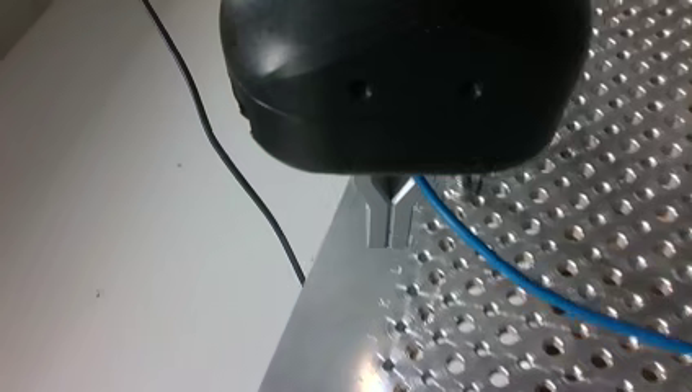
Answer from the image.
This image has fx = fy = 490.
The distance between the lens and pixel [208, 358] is 1.008 m.
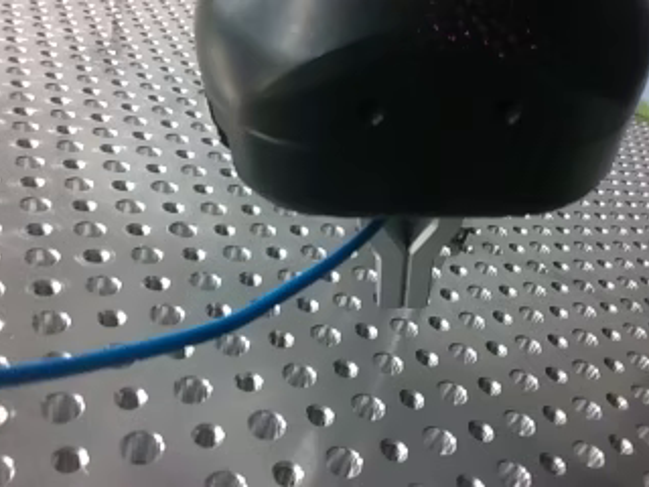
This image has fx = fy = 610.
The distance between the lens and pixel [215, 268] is 0.195 m.
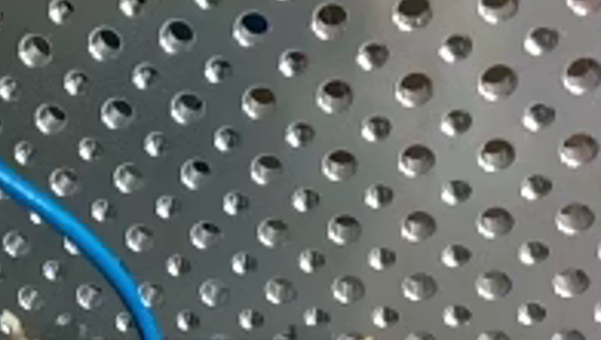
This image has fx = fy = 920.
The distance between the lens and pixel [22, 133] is 0.260 m.
